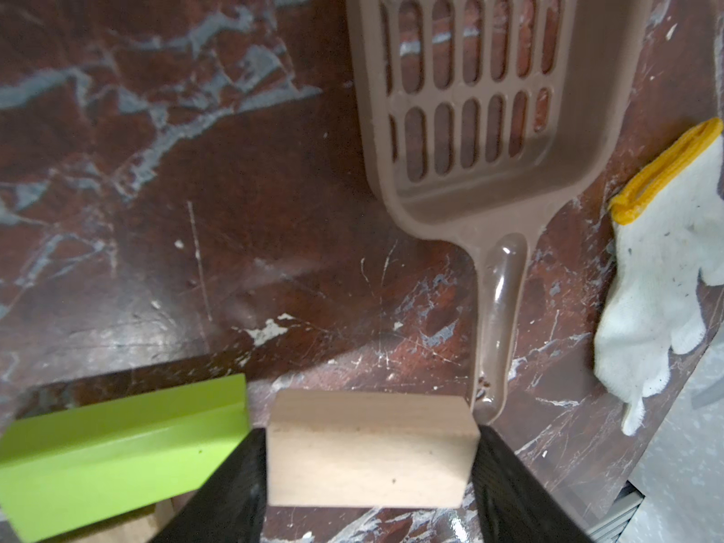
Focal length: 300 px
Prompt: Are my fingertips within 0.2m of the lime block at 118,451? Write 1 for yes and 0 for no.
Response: 1

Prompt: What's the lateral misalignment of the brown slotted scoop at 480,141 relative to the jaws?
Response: Right: 0.039m

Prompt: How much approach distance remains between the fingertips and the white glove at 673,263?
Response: 0.098m

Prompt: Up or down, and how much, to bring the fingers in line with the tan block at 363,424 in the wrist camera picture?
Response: Up: 0.014m

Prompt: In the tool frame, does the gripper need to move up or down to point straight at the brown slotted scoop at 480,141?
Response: Up

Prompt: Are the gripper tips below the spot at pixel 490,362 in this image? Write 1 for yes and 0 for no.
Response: 1

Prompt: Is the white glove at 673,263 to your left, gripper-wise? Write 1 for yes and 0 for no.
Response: 0

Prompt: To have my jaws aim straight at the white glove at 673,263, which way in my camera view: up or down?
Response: Up

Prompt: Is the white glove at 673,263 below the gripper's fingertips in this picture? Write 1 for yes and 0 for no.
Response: 0

